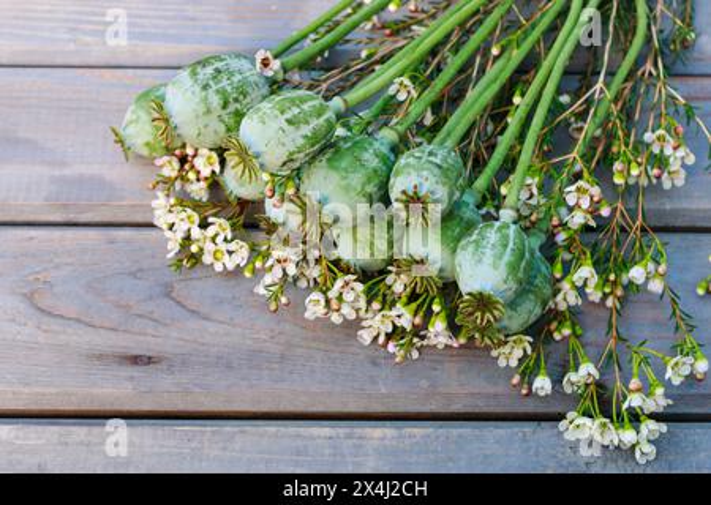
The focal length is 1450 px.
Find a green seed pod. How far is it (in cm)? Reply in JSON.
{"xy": [214, 98], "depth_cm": 62.8}
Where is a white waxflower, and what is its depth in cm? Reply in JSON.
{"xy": [512, 351], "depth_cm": 62.8}
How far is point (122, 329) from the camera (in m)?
0.648
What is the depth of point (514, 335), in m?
0.630
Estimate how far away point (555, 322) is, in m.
0.635
